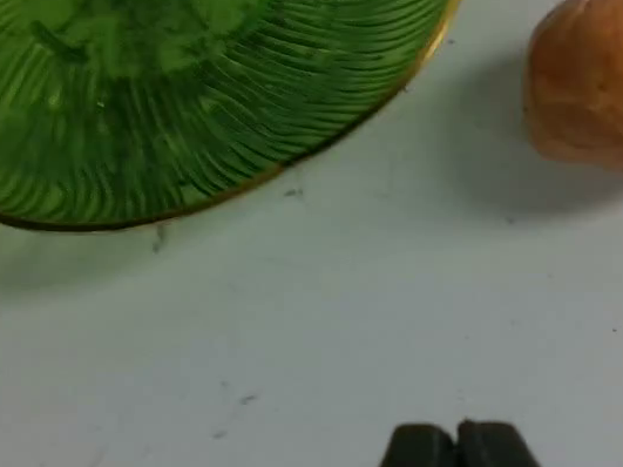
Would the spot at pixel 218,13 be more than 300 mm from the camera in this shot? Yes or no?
yes

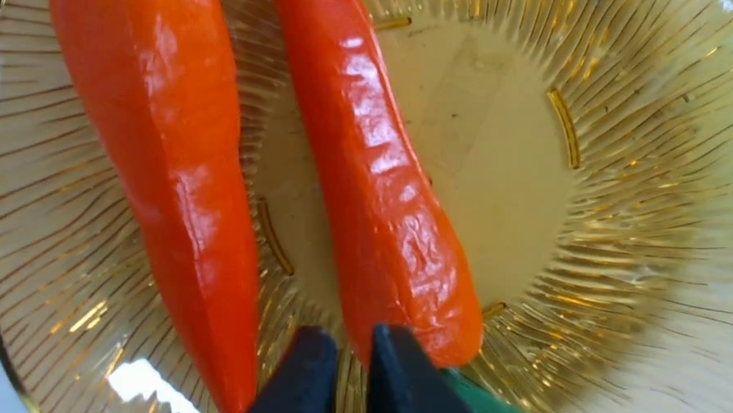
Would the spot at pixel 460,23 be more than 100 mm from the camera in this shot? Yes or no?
yes

